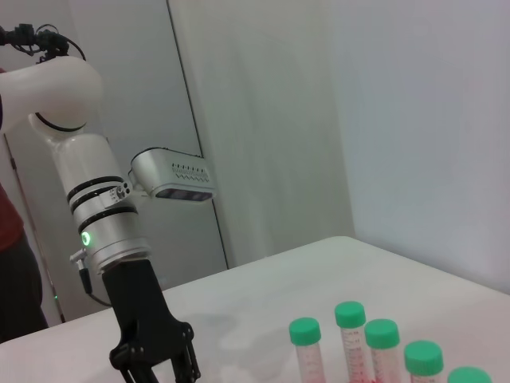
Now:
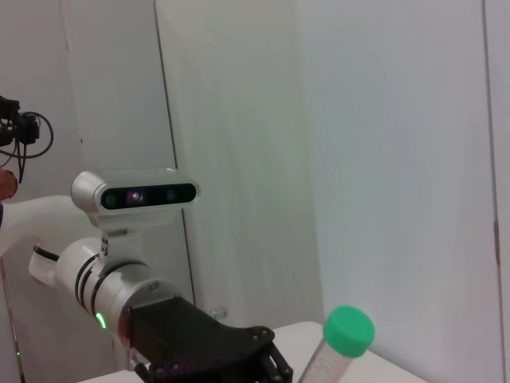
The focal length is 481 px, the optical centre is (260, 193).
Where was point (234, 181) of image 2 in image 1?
[250, 106]
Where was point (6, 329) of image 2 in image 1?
[41, 272]
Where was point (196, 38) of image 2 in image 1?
out of view
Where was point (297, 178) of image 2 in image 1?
[316, 92]
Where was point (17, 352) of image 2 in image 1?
[55, 295]
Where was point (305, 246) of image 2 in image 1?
[329, 164]
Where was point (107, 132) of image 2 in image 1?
[114, 67]
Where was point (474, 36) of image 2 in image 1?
out of view
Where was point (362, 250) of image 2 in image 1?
[391, 154]
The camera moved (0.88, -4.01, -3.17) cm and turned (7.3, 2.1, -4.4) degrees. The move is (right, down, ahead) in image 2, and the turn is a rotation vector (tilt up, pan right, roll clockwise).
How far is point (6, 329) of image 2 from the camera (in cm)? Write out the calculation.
In image 1: (41, 272)
Lens distortion: small
Corrected for the turn = (41, 272) rotated by (-7.3, -2.1, 4.4) degrees = (5, 320)
Parallax in y = 320 - 329 = -9 px, too small to triangulate
Depth ≈ 179.9 cm
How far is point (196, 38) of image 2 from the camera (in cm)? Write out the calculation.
In image 1: out of view, so can't triangulate
Depth ≈ 148.2 cm
